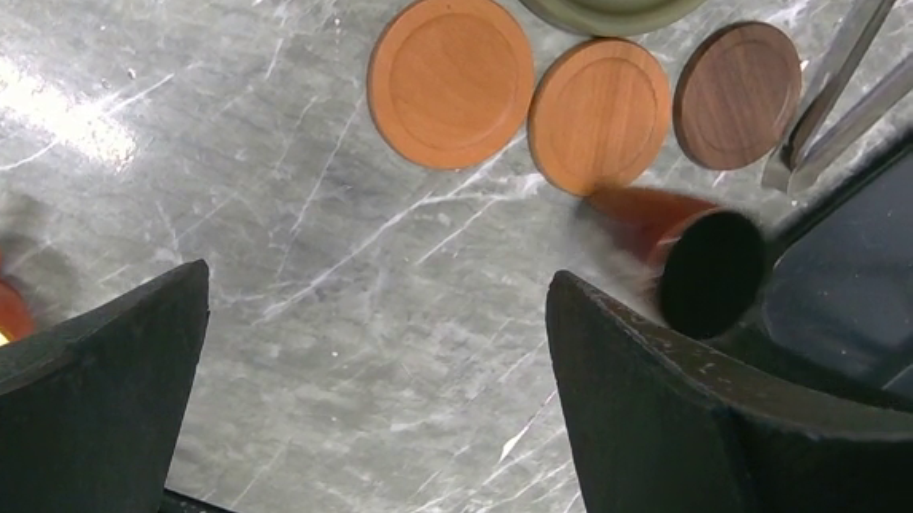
The longest measurement of the glossy brown mug @ column 701, row 249 is around 0.072 m.
The real-world width of the glossy brown mug @ column 701, row 249 is close to 0.051 m.
From the lens, the glossy brown mug @ column 701, row 249 is about 0.301 m away.
